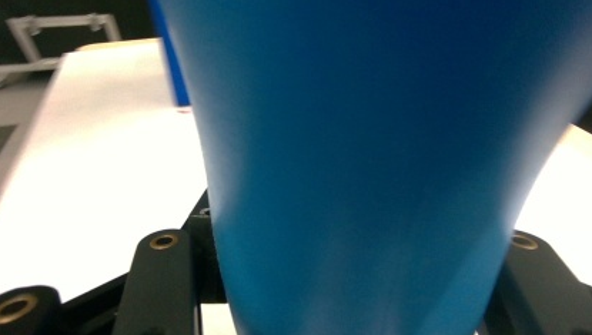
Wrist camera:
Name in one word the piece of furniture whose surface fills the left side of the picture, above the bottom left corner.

table

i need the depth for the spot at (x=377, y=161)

1.6 in

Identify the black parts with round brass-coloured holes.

parts of the gripper

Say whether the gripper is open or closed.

The gripper is open, with its fingers spread apart.

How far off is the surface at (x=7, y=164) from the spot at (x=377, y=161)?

62.5 in

